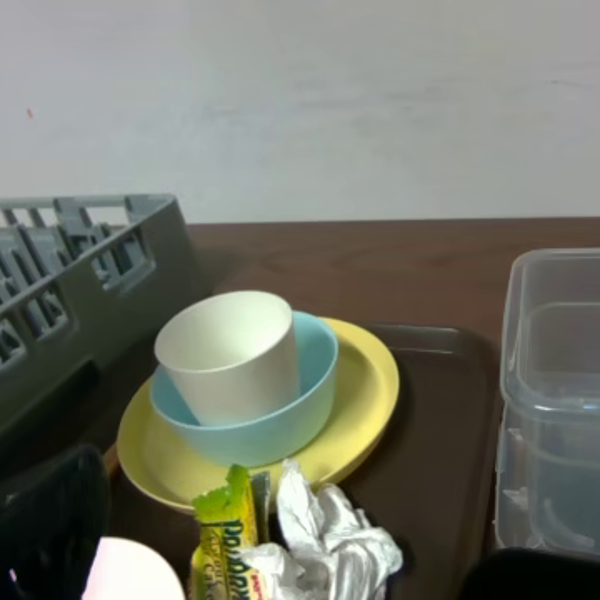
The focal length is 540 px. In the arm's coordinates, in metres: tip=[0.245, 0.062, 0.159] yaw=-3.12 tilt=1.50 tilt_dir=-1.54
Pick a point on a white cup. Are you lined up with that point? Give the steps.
White cup: at (225, 349)
Where the gripper would land, going straight down: below the picture
Gap right in the picture ≈ -0.103 m
Gap up in the picture ≈ 0.200 m
Picture right, in the arm's axes = (cos(yaw), sin(yaw)) = (cos(-3.12), sin(-3.12)) = (-1.000, -0.022)
Picture up, in the arm's axes = (-sin(yaw), cos(yaw)) = (0.022, -1.000)
Move = gap right × picture right + gap up × picture up = -0.103 × (-1.000, -0.022) + 0.200 × (0.022, -1.000) = (0.107, -0.198) m
New position = tip + move = (0.245, 0.062) + (0.107, -0.198) = (0.352, -0.136) m
Distance to move = √(0.107² + (-0.198)²) = 0.225 m
Lined up (within 0.02 m)? 0.225 ≥ 0.02, so no
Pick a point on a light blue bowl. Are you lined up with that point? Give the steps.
Light blue bowl: at (255, 442)
Where the gripper would land, going straight down: below the picture
Gap right in the picture ≈ -0.088 m
Gap up in the picture ≈ 0.161 m
Picture right, in the arm's axes = (cos(yaw), sin(yaw)) = (cos(-3.12), sin(-3.12)) = (-1.000, -0.022)
Picture up, in the arm's axes = (-sin(yaw), cos(yaw)) = (0.022, -1.000)
Move = gap right × picture right + gap up × picture up = -0.088 × (-1.000, -0.022) + 0.161 × (0.022, -1.000) = (0.092, -0.159) m
New position = tip + move = (0.245, 0.062) + (0.092, -0.159) = (0.337, -0.097) m
Distance to move = √(0.092² + (-0.159)²) = 0.184 m
Lined up (within 0.02 m)? 0.184 ≥ 0.02, so no
